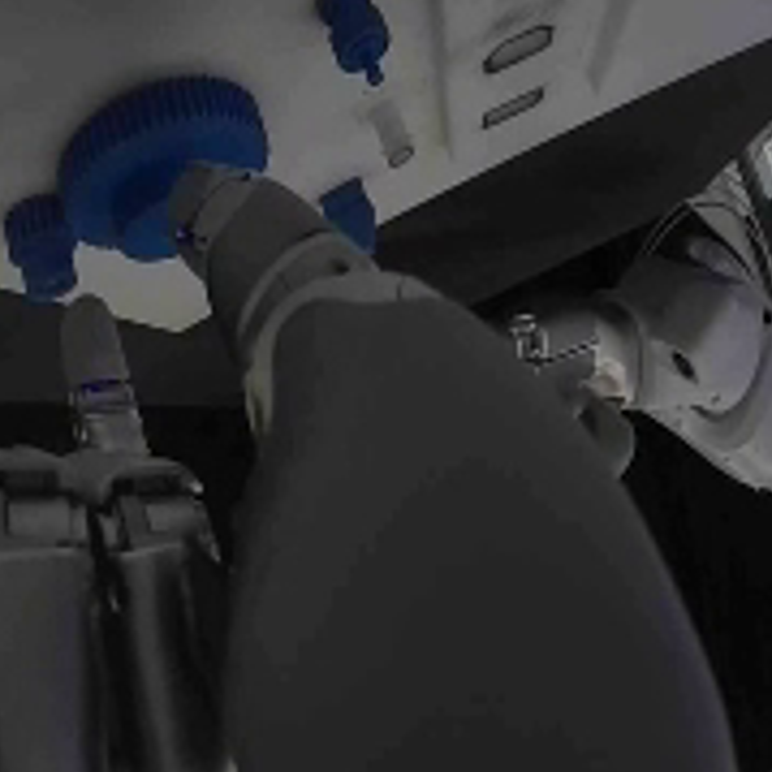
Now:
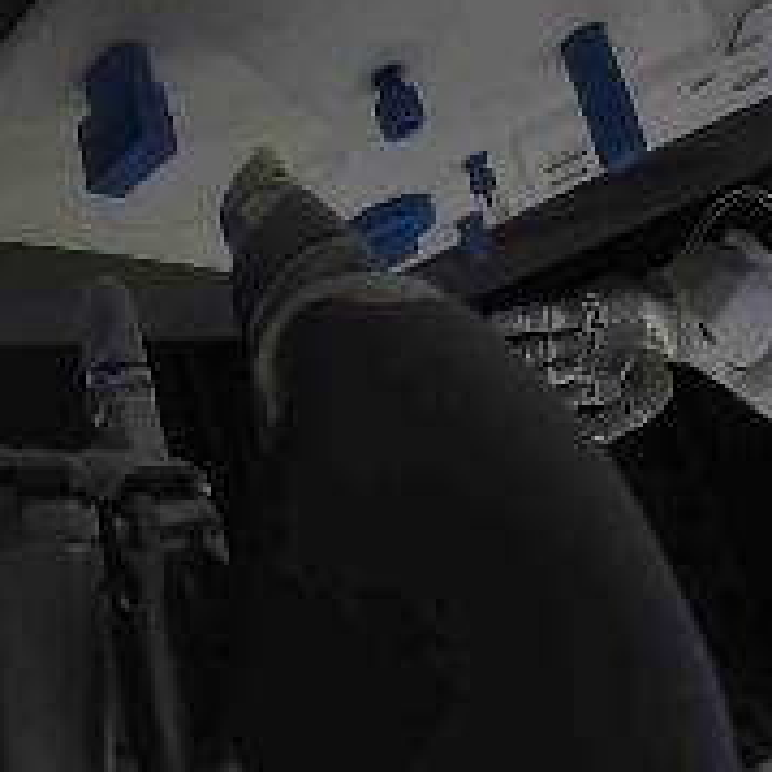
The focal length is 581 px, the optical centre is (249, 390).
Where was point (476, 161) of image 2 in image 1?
out of view
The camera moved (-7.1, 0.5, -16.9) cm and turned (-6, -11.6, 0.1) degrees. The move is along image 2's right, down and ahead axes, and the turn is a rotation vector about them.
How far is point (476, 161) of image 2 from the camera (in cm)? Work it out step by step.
In image 1: out of view, so can't triangulate
Depth by eye ≈ 27.9 cm
